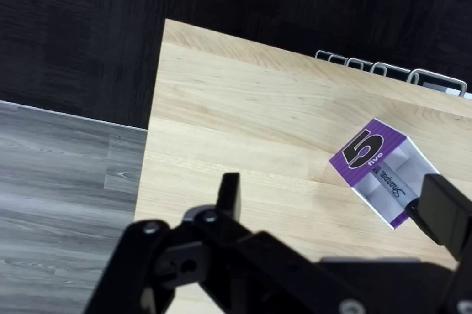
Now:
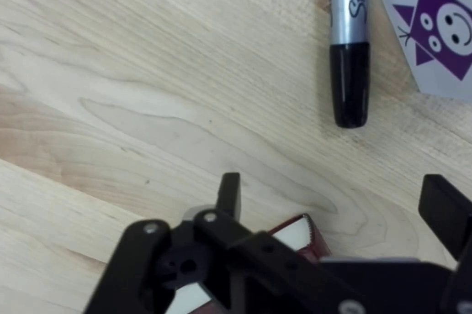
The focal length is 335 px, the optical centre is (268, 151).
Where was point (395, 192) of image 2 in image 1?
[367, 241]
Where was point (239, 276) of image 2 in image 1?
on the gripper
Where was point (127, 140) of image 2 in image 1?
hidden
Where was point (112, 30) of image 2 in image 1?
hidden
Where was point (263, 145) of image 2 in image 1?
[298, 239]
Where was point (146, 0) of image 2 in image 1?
hidden
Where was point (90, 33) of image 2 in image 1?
hidden
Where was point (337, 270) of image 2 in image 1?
on the gripper
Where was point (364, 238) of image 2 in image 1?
hidden
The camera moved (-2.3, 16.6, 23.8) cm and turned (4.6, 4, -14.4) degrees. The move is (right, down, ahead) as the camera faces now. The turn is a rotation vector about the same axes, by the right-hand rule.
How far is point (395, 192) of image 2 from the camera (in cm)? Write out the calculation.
Same point in image 1: (367, 241)
Lens distortion: small
Without the rotation = (367, 241) rotated by (-4.6, -4, 14.4) degrees = (316, 288)
Disparity in y = 288 - 192 = 96 px
Pixels from centre = 288 - 151 = 137 px
Depth = (focal length × move down - pixels from centre × move ahead) / disparity = (335 × 16.6 - 137 × 23.8) / 96 = (5561 - 3260.6) / 96 = 2300.4 / 96 = 24.0 cm
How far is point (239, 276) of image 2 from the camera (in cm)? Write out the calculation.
Same point in image 1: it moves with the camera, so can't triangulate
Estimated depth ≈ 9.4 cm
